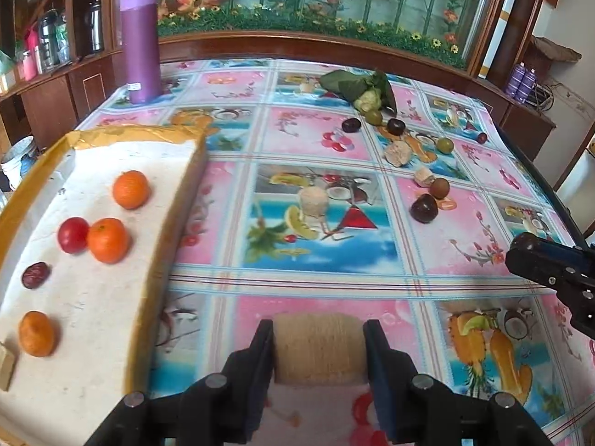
the tan block - width:
3.4 centimeters.
nearest pick (the long white tray, the tan block):
The tan block.
the long white tray located at (93, 306) to the tabletop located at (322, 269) straight line:
17.6 centimeters.
depth at the tabletop:
20.8 centimeters.
